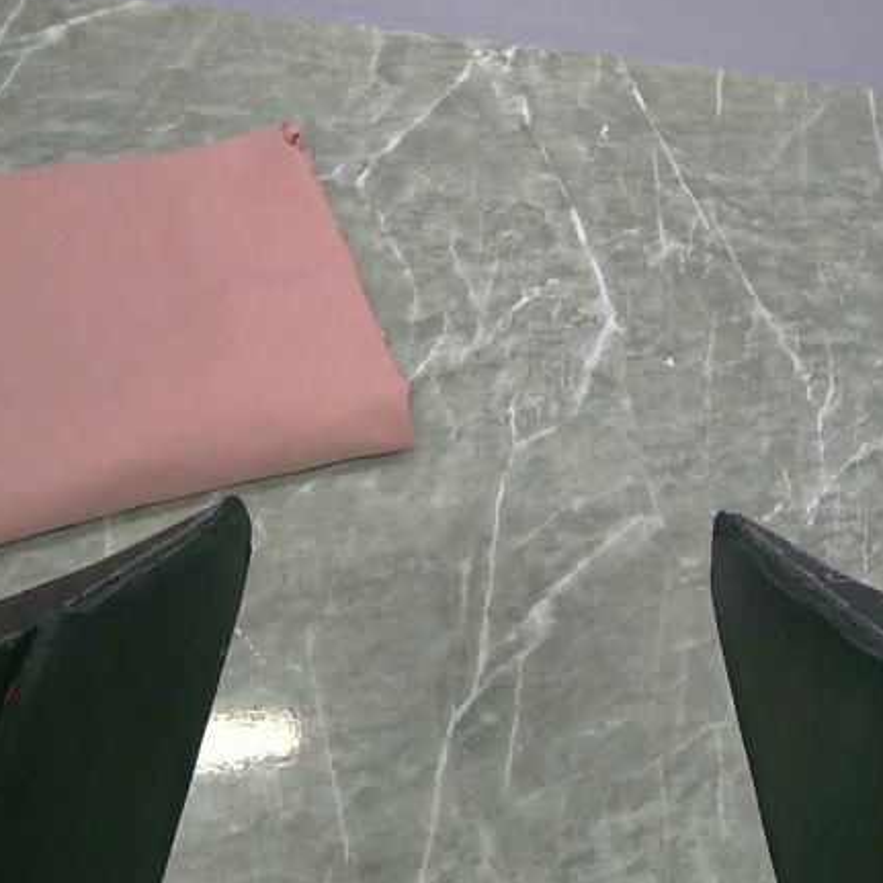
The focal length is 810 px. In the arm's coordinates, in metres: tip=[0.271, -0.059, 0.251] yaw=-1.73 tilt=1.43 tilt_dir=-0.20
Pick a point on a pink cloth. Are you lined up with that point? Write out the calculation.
Pink cloth: pixel (95, 339)
Spot straight below the gripper: (361, 747)
Offset right in the picture ≈ -0.150 m
Offset up in the picture ≈ 0.175 m
Picture right, in the arm's axes = (cos(yaw), sin(yaw)) = (cos(-1.73), sin(-1.73)) = (-0.159, -0.987)
Picture up, in the arm's axes = (-sin(yaw), cos(yaw)) = (0.987, -0.159)
Move = offset right × picture right + offset up × picture up = -0.150 × (-0.159, -0.987) + 0.175 × (0.987, -0.159) = (0.197, 0.120) m
Goal = tip + move = (0.271, -0.059) + (0.197, 0.120) = (0.468, 0.061) m
Distance to move = √(0.197² + 0.120²) = 0.231 m
Lined up (within 0.02 m)? 0.231 ≥ 0.02, so no
